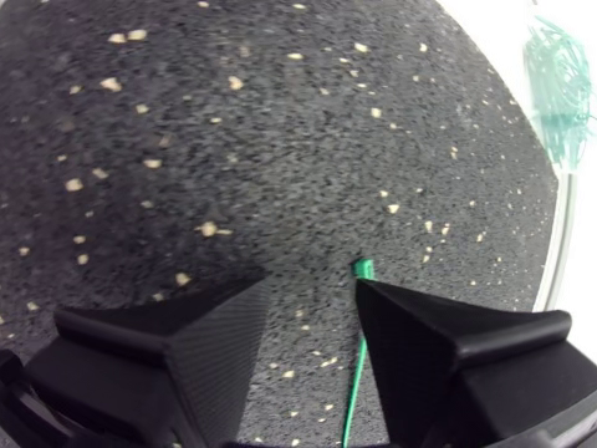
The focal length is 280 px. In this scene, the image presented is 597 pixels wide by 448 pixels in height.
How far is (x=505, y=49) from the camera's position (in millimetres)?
212

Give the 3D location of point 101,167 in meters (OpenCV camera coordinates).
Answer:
(-0.072, -0.019, 0.083)

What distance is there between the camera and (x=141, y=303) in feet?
0.31

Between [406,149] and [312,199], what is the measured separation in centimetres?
6.2

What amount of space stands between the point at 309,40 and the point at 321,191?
0.232ft

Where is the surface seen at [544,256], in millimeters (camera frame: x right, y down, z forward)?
(342, 52, 284)

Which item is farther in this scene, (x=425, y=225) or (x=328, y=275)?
(x=425, y=225)

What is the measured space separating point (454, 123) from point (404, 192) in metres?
0.07

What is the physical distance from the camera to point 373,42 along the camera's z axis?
0.407ft

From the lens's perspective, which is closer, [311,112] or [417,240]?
[311,112]

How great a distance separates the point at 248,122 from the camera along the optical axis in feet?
0.34

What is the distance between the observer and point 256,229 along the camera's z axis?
4.40 inches

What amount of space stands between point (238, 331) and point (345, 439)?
0.14 metres

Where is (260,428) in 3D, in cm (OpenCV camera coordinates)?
(-2.2, 11.2, 12.4)

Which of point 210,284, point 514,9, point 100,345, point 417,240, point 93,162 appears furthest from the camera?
point 514,9

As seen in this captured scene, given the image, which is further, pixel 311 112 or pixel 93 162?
pixel 311 112

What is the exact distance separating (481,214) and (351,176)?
0.13m

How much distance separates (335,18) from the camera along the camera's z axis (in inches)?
4.45

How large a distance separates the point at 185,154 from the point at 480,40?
0.888ft

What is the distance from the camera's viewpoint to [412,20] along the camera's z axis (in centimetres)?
13.4

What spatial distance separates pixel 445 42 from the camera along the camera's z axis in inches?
5.84

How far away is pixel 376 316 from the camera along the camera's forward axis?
89 mm

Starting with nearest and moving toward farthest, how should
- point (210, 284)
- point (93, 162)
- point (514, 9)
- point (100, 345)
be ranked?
point (100, 345)
point (93, 162)
point (210, 284)
point (514, 9)
